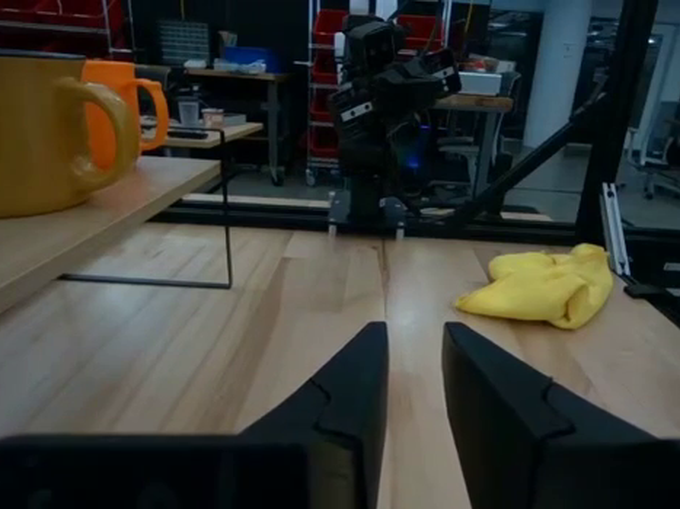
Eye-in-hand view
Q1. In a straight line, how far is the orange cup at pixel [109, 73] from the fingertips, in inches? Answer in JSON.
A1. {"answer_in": 17.2}

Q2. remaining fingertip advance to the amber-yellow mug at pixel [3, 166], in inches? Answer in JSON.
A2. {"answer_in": 7.3}

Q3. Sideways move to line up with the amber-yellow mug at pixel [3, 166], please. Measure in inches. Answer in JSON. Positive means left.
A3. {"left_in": 9.3}

